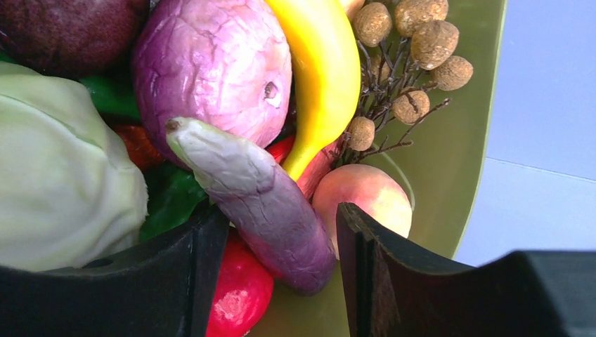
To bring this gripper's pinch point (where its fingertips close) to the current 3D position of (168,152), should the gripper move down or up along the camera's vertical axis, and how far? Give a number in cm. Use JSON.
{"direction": "up", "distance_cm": 2.4}

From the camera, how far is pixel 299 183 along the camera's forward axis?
0.703 ft

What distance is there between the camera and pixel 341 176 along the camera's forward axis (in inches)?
8.13

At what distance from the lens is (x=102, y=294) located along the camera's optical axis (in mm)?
50

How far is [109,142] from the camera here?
87 mm

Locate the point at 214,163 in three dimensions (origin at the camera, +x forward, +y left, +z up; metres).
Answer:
(0.095, 0.026, 0.002)

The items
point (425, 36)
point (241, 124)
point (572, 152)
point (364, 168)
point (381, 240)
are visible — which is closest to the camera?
point (381, 240)

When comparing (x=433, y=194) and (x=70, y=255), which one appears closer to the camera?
(x=70, y=255)

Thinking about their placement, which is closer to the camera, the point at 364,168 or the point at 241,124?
the point at 241,124

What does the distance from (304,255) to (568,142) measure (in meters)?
0.333

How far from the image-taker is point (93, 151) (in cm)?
7.8

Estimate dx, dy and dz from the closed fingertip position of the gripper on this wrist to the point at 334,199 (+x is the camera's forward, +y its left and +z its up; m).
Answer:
(0.051, -0.032, -0.001)

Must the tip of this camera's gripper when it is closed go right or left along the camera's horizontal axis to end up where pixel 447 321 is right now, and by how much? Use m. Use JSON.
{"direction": "right", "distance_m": 0.034}

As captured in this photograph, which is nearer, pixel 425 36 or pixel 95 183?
pixel 95 183

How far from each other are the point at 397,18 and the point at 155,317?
0.179m

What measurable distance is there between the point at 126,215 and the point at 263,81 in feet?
0.215

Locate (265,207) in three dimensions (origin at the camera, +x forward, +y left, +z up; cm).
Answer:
(11.7, 1.3, -1.4)

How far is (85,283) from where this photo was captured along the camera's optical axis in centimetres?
4.6

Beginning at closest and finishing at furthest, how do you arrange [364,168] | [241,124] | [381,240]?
[381,240]
[241,124]
[364,168]

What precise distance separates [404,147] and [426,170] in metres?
0.024

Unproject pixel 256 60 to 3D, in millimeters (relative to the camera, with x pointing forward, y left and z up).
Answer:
(108, 15, 40)

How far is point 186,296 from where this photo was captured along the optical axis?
0.295ft

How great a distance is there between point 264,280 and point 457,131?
16.0cm

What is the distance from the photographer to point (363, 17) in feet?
0.568

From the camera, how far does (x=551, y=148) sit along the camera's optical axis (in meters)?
0.332

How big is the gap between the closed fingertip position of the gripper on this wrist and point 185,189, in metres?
0.049

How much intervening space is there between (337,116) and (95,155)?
0.117 meters
